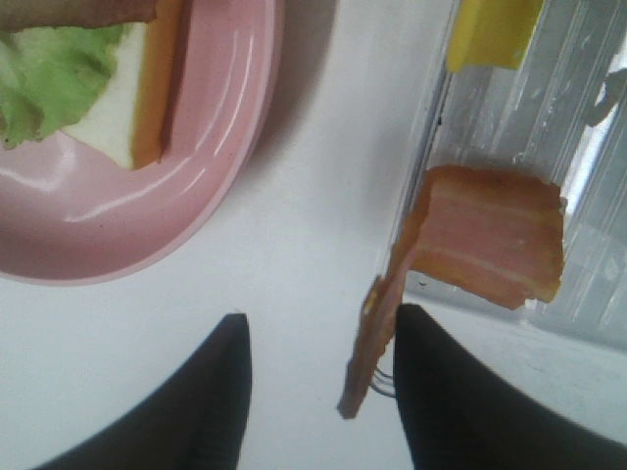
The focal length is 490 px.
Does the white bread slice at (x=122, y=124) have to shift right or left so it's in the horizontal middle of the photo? right
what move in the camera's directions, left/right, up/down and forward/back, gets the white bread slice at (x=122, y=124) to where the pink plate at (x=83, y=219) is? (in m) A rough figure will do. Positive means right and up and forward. (-0.03, -0.03, 0.04)
